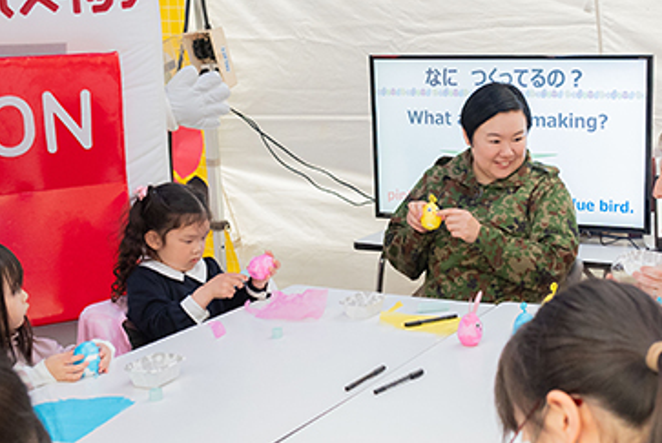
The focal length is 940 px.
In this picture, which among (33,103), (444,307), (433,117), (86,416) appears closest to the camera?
(86,416)

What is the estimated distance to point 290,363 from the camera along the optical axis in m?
2.26

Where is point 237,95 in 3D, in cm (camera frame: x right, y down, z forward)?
(-50, -68, 519)

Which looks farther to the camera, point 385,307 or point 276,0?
point 276,0

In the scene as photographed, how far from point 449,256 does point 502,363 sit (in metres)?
2.07

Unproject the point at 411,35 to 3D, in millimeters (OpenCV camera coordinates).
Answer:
(396, -911, 4647)

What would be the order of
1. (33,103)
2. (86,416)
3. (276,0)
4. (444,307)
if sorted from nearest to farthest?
(86,416)
(444,307)
(33,103)
(276,0)

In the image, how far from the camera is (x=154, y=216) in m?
2.78

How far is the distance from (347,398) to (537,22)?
2.82 meters

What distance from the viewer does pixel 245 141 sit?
532cm

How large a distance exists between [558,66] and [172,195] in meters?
1.82

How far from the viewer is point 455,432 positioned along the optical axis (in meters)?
1.79

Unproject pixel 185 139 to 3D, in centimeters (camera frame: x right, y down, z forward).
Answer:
(-66, -37, 435)

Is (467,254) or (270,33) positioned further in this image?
(270,33)

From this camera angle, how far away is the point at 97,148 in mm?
3331

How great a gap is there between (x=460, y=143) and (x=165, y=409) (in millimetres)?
2357

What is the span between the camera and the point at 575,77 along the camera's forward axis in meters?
3.76

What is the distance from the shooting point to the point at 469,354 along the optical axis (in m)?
2.29

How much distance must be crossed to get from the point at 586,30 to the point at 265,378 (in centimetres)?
275

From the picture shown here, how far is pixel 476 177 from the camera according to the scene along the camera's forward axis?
3175 millimetres

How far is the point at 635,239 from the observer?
3.85 meters

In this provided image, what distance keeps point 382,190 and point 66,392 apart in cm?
240

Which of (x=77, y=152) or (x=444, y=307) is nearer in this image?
(x=444, y=307)
